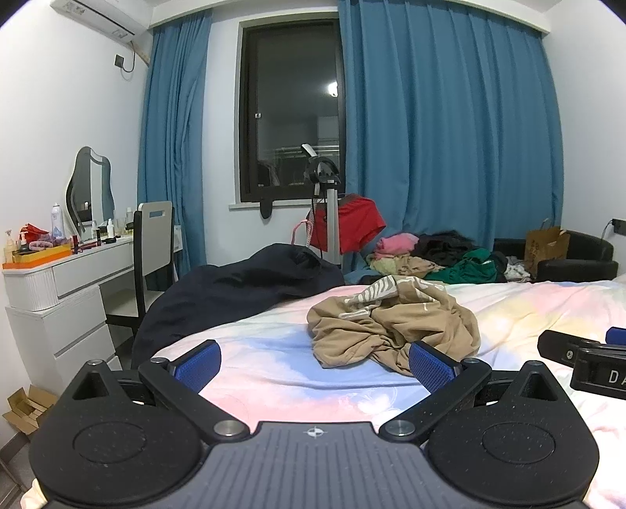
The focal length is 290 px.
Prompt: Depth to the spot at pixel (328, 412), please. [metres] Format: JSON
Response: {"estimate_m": 0.35}

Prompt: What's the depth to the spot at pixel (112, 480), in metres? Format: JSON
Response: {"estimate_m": 0.03}

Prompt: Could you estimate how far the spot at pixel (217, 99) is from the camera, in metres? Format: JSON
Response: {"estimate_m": 1.76}

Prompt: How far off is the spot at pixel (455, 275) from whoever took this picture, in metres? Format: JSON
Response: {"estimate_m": 1.35}

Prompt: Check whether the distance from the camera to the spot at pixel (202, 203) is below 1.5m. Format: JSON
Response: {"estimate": false}

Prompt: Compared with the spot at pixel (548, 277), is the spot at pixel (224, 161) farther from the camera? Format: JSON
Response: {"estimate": true}

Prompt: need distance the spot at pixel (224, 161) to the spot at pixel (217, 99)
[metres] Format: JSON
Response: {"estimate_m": 0.48}

